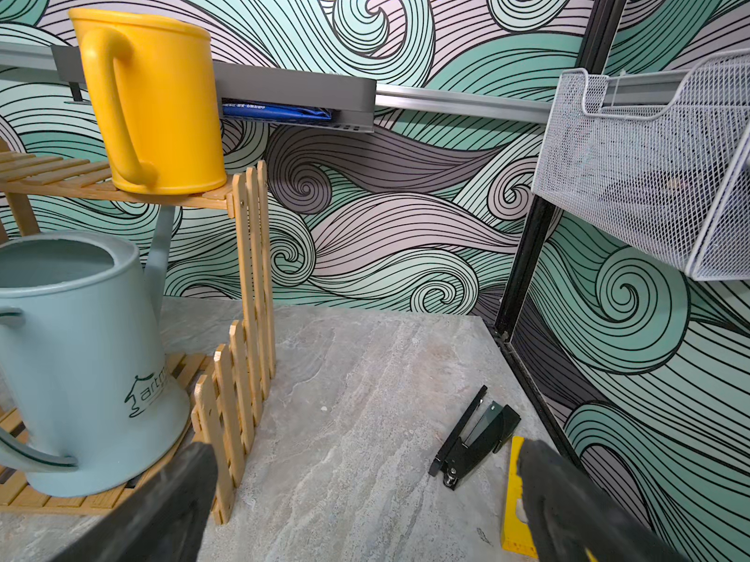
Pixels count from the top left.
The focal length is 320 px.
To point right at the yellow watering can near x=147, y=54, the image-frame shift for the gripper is up.
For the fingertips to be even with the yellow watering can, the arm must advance eight inches.
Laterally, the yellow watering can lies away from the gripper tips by six inches to the left.
